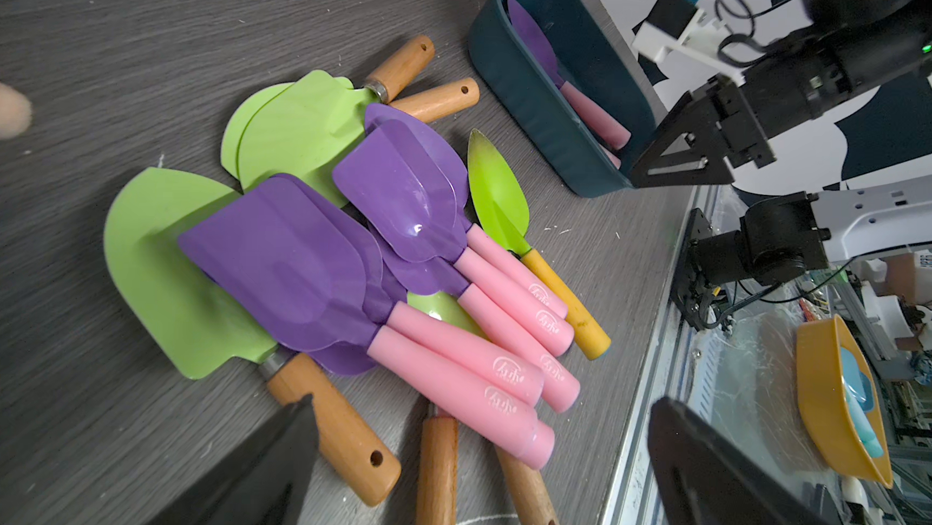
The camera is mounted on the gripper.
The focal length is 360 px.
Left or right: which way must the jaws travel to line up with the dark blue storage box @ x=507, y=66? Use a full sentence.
With the gripper as reference, the dark blue storage box @ x=507, y=66 sits to the right.
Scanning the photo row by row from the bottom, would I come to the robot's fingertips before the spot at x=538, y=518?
No.
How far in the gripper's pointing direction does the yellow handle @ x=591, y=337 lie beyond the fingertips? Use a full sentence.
Moving straight along its axis, the tool tip reaches the level of the yellow handle @ x=591, y=337 after 6.4 inches.
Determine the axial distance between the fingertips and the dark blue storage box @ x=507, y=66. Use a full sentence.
Along where the gripper points, the separation between its tips and the dark blue storage box @ x=507, y=66 is 11.7 inches.
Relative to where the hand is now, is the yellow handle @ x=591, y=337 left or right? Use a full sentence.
To center on the yellow handle @ x=591, y=337, the arm must translate right.
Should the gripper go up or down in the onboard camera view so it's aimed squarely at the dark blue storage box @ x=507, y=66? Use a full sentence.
As shown by the wrist cam, the gripper reaches the dark blue storage box @ x=507, y=66 in aim by moving up.
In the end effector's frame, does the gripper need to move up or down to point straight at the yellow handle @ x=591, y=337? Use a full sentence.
In the gripper's own frame, the vertical direction toward the yellow handle @ x=591, y=337 is down.
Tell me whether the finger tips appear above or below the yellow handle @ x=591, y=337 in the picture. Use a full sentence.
In the picture, the finger tips are below the yellow handle @ x=591, y=337.
